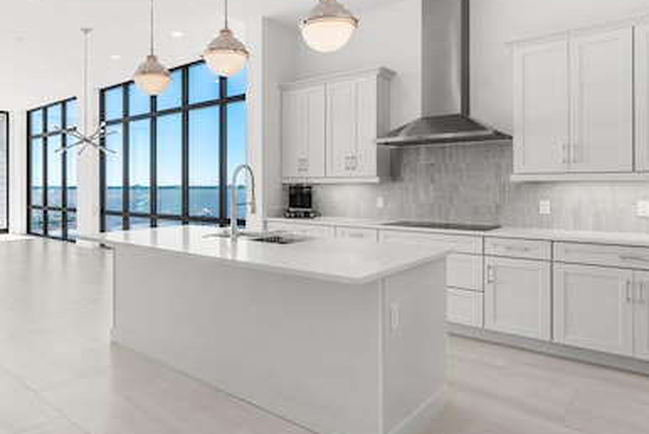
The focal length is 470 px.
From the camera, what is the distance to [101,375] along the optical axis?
286cm

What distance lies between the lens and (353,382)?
7.64 ft

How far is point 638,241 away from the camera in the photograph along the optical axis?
11.5 feet

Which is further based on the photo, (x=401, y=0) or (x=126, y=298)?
(x=401, y=0)

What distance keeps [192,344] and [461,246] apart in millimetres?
2260

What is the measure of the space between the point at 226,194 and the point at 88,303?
2674mm

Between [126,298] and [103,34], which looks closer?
[126,298]

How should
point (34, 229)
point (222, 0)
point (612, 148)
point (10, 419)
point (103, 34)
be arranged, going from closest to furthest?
point (10, 419) → point (612, 148) → point (222, 0) → point (103, 34) → point (34, 229)

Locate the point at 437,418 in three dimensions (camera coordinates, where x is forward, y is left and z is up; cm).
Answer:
(271, -57, -107)

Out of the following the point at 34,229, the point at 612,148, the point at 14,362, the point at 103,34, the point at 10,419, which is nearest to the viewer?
the point at 10,419

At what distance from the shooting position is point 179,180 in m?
7.34

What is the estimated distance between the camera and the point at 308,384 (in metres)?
2.48

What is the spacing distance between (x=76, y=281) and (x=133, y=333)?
2.72 meters

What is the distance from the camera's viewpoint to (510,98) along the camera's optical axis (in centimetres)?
440

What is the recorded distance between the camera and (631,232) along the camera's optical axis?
399cm

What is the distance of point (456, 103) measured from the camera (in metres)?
4.41

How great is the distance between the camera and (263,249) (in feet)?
8.70

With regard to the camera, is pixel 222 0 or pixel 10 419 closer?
pixel 10 419

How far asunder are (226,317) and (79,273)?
4.19 meters

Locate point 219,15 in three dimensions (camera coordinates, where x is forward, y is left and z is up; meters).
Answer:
(5.00, 1.18, 2.23)

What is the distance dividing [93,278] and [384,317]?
4732 millimetres

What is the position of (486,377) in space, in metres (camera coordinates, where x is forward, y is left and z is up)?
(3.32, -1.00, -1.03)

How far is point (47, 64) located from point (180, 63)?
205cm
